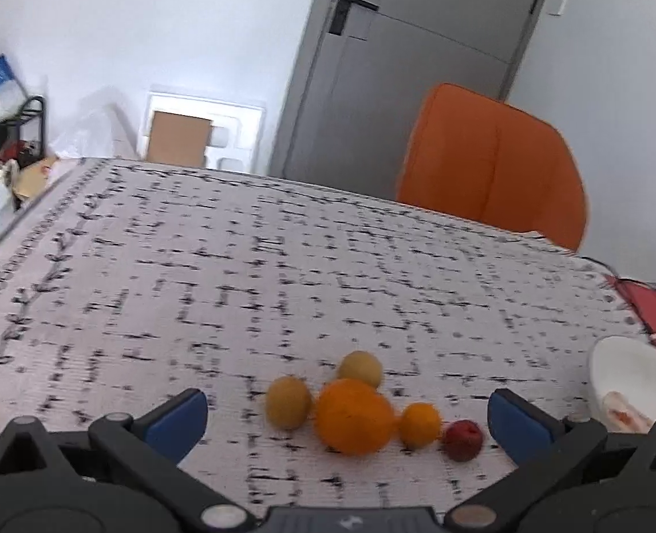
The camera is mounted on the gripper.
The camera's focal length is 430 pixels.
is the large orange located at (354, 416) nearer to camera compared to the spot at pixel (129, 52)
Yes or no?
yes
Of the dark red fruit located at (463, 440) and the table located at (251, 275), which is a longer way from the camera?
the table
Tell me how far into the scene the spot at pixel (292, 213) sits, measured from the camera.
42 cm
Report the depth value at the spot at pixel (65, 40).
128 cm
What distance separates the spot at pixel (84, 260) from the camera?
28 cm
